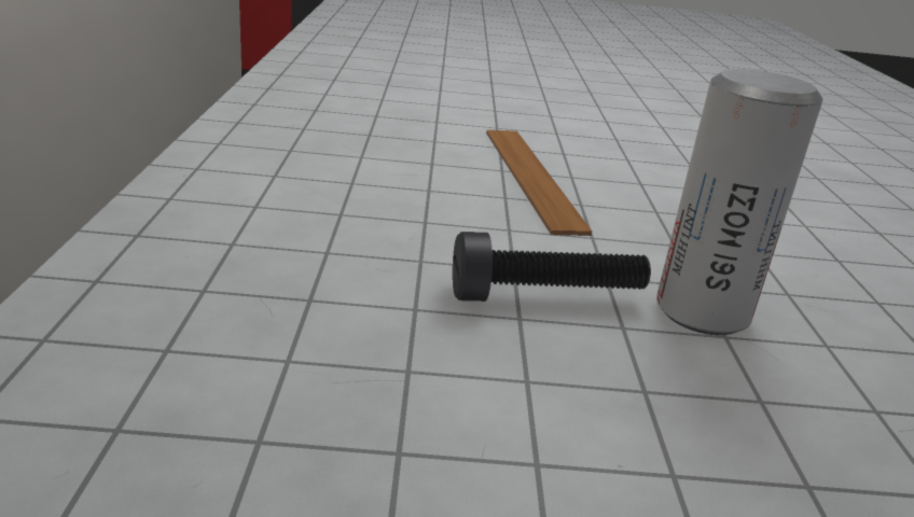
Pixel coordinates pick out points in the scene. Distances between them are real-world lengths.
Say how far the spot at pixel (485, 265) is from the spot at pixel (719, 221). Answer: 12.0 cm
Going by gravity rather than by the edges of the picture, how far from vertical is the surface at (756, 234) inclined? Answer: 0 deg
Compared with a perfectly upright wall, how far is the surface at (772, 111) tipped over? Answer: 0 deg
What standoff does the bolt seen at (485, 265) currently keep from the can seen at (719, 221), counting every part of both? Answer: 0.8 cm
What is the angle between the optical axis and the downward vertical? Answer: 63 deg
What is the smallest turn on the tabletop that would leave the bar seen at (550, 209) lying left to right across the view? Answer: 80 deg
